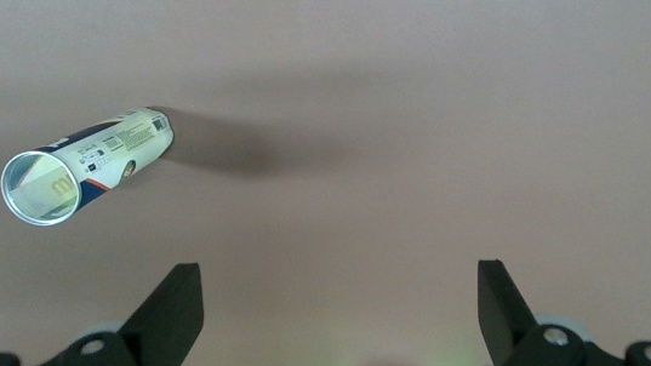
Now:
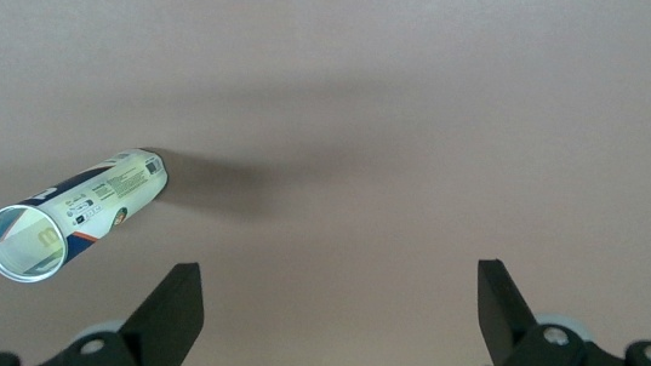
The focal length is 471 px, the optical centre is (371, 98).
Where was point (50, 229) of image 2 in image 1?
[63, 179]
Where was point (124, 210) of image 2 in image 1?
[133, 162]
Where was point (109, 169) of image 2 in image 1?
[118, 123]
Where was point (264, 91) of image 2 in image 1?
[267, 51]
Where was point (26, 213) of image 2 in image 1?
[41, 161]
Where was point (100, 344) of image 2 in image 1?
on the gripper
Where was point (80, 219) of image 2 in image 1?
[92, 167]
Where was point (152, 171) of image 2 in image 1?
[158, 128]
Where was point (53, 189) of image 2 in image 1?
[66, 139]
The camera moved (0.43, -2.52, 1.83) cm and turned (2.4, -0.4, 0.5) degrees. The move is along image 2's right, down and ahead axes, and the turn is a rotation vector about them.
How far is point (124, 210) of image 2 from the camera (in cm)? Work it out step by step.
Same point in image 1: (133, 162)
Lens distortion: small
With the camera's turn undone = (133, 162) rotated by (-2.4, 0.4, -0.5) degrees = (136, 184)
Shift in y = 184 − 210 = -26 px
Pixels from centre = 184 − 98 = 86 px
Depth = (focal length × move down − pixels from centre × move ahead) ÷ shift = (471 × (-2.52) − 86 × 1.83) ÷ (-26) = (-1186.92 − 157.38) ÷ (-26) = -1344.3 ÷ (-26) = 51.7 cm
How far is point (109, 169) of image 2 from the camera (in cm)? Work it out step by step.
Same point in image 1: (118, 123)
Lens distortion: small
With the camera's turn undone = (118, 123) rotated by (-2.4, 0.4, -0.5) degrees = (122, 145)
Shift in y = 145 − 169 = -24 px
Pixels from centre = 145 − 98 = 47 px
Depth = (focal length × move down − pixels from centre × move ahead) ÷ shift = (471 × (-2.52) − 47 × 1.83) ÷ (-24) = (-1186.92 − 86.01) ÷ (-24) = -1272.93 ÷ (-24) = 53.0 cm
